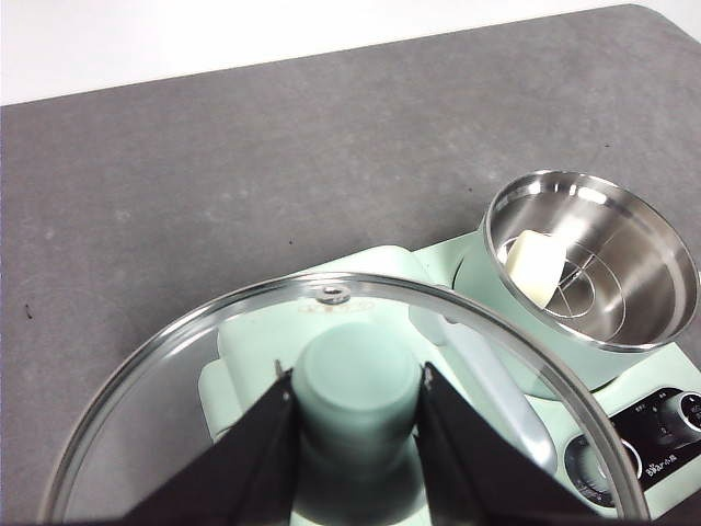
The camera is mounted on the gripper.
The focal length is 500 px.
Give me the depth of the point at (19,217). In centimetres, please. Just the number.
47.3

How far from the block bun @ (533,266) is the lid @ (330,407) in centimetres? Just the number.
30.2

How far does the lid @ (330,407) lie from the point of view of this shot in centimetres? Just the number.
9.6

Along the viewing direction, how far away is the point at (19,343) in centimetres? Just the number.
40.3

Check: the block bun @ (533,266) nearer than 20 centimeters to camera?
No

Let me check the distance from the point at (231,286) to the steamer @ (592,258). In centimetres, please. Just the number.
31.9

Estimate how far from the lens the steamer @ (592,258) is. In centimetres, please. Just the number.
42.3

